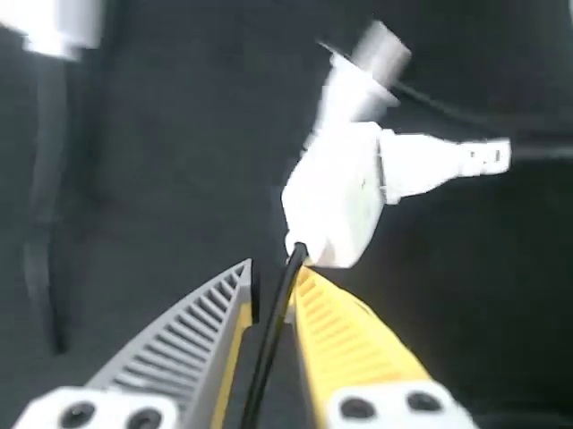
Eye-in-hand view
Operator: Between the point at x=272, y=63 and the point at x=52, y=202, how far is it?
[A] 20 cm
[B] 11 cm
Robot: B
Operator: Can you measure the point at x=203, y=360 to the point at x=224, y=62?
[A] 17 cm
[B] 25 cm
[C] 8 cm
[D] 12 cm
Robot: D
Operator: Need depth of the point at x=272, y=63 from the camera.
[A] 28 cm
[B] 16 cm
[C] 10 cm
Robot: B
